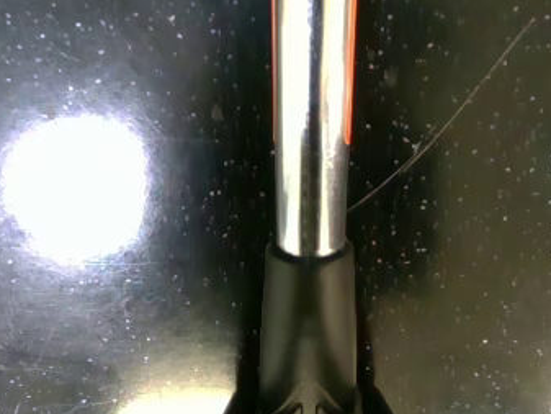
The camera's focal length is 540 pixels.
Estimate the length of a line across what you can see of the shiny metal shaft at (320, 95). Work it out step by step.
Real size ≈ 1.0 cm
Opposite edges: (275, 95), (350, 95)
Size in pixels = 350 − 275 = 75 px
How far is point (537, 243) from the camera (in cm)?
8.6
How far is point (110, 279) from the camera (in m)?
0.086
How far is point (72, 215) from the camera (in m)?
0.082
